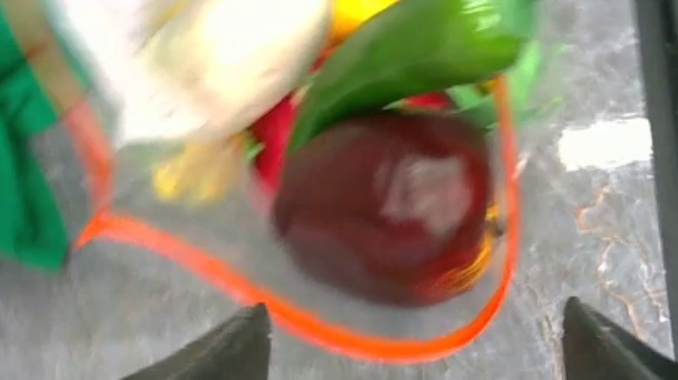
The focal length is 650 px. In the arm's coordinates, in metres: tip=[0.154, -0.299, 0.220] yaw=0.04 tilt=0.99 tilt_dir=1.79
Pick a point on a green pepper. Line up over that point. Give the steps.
Green pepper: pixel (462, 28)
Going straight down, the gripper lands at: (521, 305)
Offset right in the image ≈ 0.007 m (measured parallel to the ground, though from here the point appears left of the landing spot)
Offset up in the image ≈ 0.078 m
Image right, in the arm's axes = (cos(yaw), sin(yaw)) = (cos(0.04), sin(0.04)) = (0.999, 0.040)
Image up, in the arm's axes = (-sin(yaw), cos(yaw)) = (-0.040, 0.999)
Move = offset right * image right + offset up * image up = 0.007 * (0.999, 0.040) + 0.078 * (-0.040, 0.999) = (0.004, 0.078) m
Goal = tip + move = (0.154, -0.299) + (0.004, 0.078) = (0.158, -0.221) m
Length of the move = sqrt(0.004^2 + 0.078^2) = 0.078 m
Already lined up (within 0.02 m)? 0.078 >= 0.02, so no
